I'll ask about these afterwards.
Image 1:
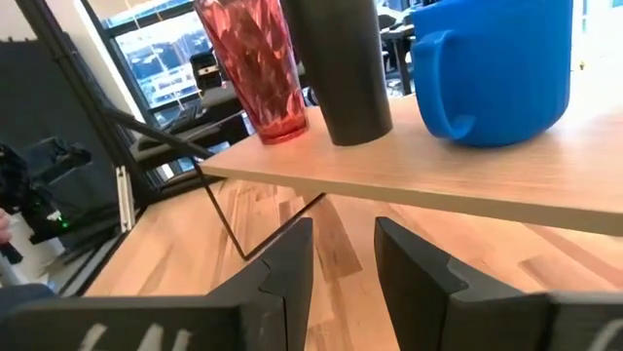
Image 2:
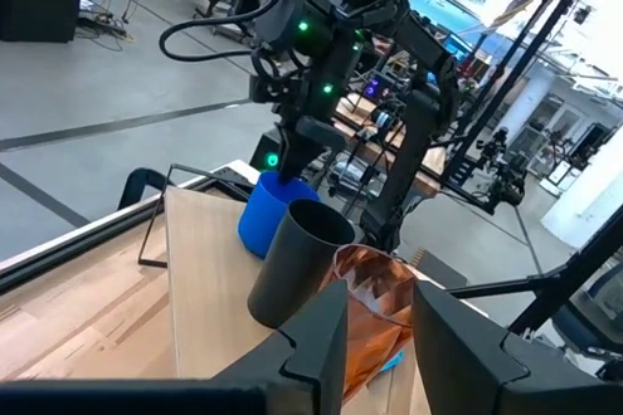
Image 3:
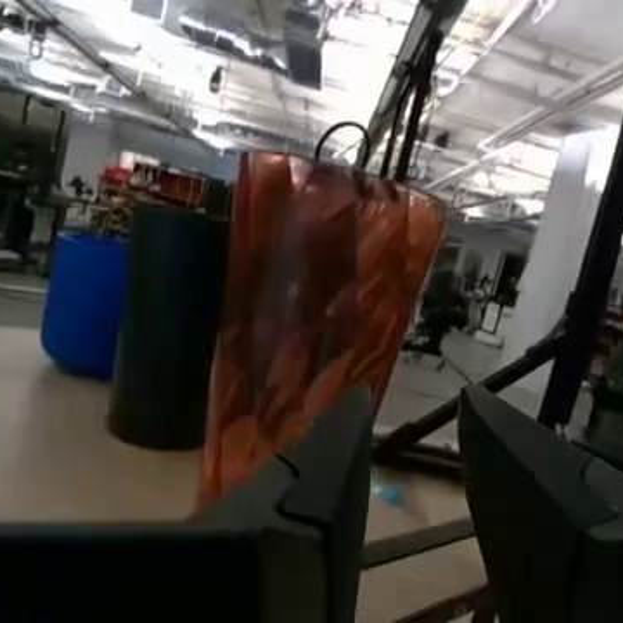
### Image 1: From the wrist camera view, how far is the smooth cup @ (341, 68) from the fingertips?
17.8 cm away.

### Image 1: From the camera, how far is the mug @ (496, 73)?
Around 16.7 cm.

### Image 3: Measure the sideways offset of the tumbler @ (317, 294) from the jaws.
Around 3.0 cm left.

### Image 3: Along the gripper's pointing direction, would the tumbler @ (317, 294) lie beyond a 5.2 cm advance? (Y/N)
Y

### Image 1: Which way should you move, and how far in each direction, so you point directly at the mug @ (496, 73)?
Jog 8.4 cm right and 4.8 cm up.

